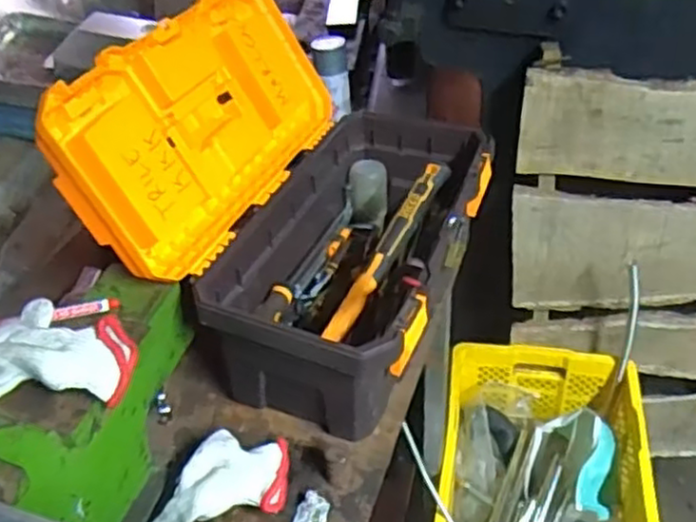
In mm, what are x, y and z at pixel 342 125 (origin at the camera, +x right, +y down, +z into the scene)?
(-8, -180, 966)

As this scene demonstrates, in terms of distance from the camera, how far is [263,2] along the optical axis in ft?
3.121

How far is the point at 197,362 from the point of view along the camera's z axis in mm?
792

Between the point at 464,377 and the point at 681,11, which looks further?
the point at 464,377

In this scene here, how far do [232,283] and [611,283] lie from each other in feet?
2.917

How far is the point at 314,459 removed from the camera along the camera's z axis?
0.723 metres

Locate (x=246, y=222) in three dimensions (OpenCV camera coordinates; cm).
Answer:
(-11.0, -4.2, 77.7)

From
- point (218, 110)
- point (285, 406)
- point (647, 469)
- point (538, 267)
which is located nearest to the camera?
point (285, 406)

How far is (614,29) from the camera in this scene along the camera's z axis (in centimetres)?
124.0

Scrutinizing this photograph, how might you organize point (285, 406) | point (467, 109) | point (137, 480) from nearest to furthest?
point (137, 480)
point (285, 406)
point (467, 109)

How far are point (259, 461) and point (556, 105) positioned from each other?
839 mm

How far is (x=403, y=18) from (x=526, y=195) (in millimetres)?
380

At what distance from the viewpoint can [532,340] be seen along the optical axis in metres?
1.441

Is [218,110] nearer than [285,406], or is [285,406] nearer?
[285,406]

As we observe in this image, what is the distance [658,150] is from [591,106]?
14.1 centimetres

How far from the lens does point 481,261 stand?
148.1 centimetres

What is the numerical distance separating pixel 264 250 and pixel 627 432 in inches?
33.35

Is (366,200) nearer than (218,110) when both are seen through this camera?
No

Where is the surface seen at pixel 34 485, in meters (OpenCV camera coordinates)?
(-0.242, 0.174, 0.541)

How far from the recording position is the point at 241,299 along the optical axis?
0.761 metres

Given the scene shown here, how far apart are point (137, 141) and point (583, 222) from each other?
893mm

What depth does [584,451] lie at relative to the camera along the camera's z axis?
126.6 centimetres

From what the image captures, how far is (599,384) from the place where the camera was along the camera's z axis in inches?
55.36
